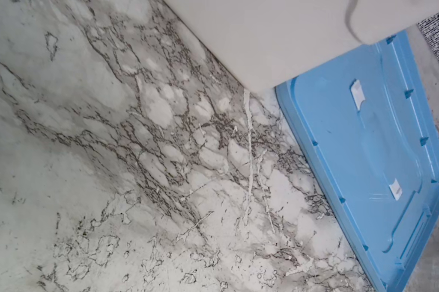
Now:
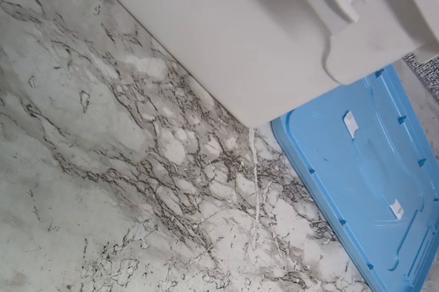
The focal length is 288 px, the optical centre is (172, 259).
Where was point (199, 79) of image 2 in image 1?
[190, 25]
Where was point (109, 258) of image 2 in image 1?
[86, 235]
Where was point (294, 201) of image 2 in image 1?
[290, 172]
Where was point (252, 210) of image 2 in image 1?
[245, 181]
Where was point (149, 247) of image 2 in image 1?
[131, 222]
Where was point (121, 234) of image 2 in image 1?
[99, 207]
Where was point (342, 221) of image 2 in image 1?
[341, 199]
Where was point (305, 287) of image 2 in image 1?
[297, 264]
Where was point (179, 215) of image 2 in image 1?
[165, 186]
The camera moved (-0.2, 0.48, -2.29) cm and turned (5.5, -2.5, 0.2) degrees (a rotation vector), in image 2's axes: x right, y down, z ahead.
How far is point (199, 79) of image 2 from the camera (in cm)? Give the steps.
Same point in image 1: (190, 25)
Lens distortion: small, but non-square pixels can throw off triangulation
Depth by eye ≈ 27.2 cm
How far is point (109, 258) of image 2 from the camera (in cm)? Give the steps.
Same point in image 1: (86, 235)
Lens distortion: small
With the camera's turn undone = (86, 235) rotated by (-5.5, 2.5, -0.2) degrees = (100, 263)
Parallax in x = 100 − 109 = -9 px, too small to triangulate
Depth by eye ≈ 23.4 cm
